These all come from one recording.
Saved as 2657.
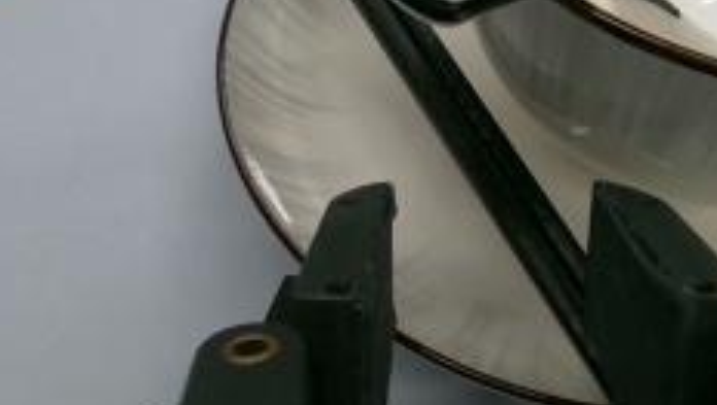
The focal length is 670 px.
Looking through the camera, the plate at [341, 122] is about 16.7 cm away.
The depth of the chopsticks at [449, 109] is 12.4 cm.
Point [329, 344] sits 7.4 cm from the camera.
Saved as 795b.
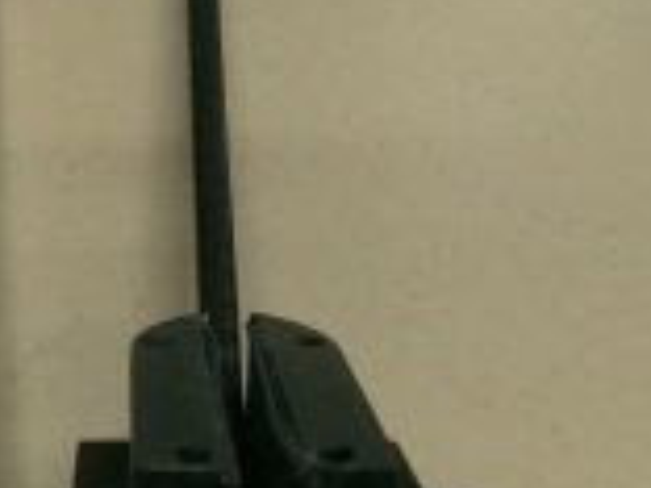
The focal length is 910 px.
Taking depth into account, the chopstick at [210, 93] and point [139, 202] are 2.5 cm apart.
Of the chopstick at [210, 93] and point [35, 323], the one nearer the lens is point [35, 323].
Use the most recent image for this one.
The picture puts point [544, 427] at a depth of 13.4 cm.
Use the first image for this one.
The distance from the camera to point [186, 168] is 17.6 cm.
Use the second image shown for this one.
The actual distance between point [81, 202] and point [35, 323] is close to 2.3 cm.
